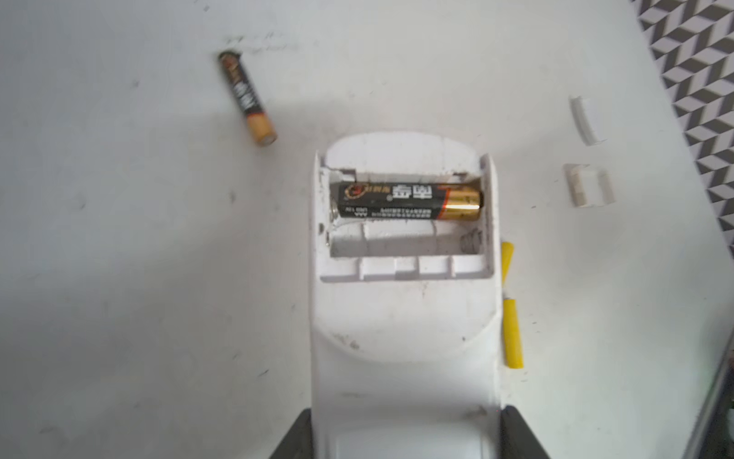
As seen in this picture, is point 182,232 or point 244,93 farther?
point 244,93

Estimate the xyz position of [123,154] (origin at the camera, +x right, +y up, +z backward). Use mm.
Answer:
(-103, 29, -144)

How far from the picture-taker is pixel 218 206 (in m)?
0.153

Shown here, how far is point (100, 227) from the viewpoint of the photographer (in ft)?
0.439

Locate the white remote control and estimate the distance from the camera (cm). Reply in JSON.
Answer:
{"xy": [400, 331], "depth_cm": 7.8}

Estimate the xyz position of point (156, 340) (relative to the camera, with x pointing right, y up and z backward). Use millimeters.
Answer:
(-84, -43, -130)

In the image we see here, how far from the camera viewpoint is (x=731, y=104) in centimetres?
43.1

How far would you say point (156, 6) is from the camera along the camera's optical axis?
6.60 inches

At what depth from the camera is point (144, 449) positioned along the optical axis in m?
0.120

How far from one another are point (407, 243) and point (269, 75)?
0.141 m

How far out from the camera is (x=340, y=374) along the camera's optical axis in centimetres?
7.7

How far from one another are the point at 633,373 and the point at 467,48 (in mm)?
311

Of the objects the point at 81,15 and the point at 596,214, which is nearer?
the point at 81,15

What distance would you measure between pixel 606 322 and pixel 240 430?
0.976ft

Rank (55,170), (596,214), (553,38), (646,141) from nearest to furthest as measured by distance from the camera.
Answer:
(55,170)
(596,214)
(553,38)
(646,141)

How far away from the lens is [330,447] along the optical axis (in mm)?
75

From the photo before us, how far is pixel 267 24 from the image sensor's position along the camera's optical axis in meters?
0.191

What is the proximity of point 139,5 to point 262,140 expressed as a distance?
3.13 inches
